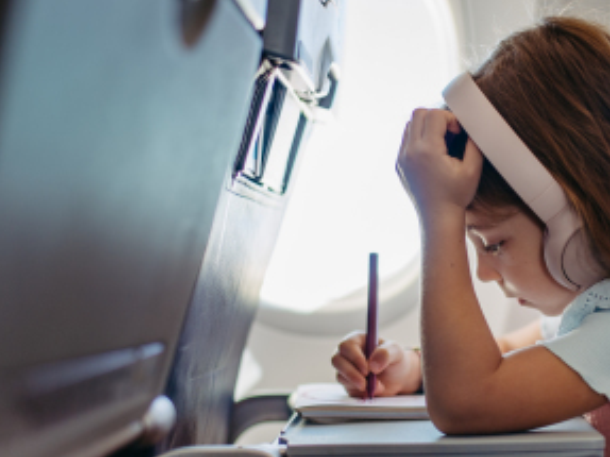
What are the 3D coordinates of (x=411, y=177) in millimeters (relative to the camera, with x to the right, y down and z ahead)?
(117, -56, 870)

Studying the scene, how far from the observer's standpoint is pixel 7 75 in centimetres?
33

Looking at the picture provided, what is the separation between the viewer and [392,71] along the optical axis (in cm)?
174

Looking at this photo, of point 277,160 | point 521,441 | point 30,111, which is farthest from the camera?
point 277,160

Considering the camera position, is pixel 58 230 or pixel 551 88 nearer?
pixel 58 230

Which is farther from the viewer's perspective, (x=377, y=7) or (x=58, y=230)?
(x=377, y=7)

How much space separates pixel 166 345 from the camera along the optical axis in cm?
70

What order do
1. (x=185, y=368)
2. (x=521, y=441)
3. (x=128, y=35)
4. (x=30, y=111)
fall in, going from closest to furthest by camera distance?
(x=30, y=111) → (x=128, y=35) → (x=521, y=441) → (x=185, y=368)

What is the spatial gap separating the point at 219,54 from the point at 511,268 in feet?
1.58

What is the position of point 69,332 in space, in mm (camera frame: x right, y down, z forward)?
(-132, 60, 471)

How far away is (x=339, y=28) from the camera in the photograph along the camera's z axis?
3.40 feet

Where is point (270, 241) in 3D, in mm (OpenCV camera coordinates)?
(-46, 19, 1149)

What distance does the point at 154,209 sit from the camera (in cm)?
56

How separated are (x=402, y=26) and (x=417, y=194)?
97 cm

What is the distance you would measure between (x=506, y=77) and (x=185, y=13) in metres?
0.49

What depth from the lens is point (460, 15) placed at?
5.29 ft

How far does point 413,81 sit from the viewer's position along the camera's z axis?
1737 mm

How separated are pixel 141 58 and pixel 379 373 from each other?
725mm

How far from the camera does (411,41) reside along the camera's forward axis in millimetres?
1738

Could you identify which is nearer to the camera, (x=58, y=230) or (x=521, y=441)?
(x=58, y=230)

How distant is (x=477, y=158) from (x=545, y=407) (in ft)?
0.91

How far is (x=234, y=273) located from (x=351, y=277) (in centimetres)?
82

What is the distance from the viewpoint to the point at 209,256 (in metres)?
0.78
